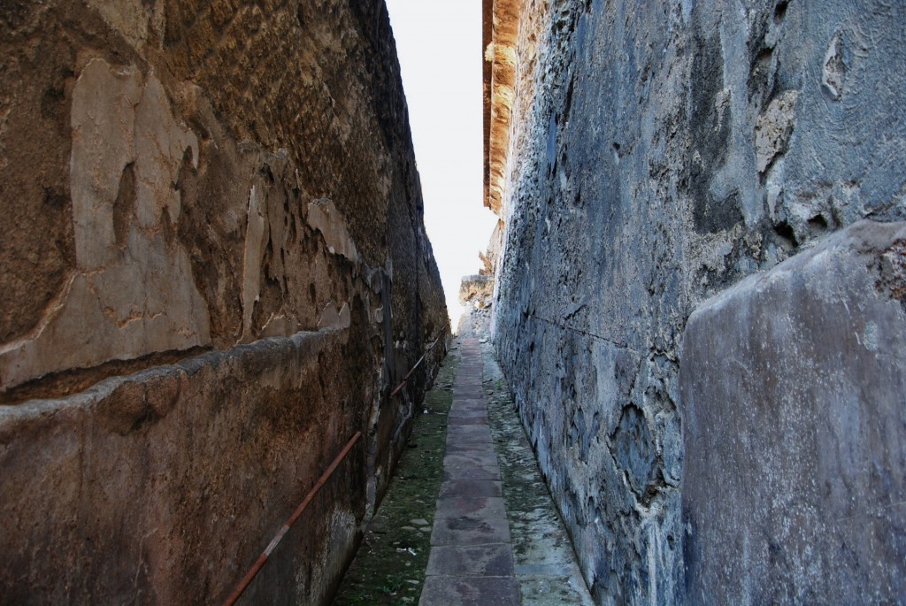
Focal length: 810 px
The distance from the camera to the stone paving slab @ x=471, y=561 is 452 cm.
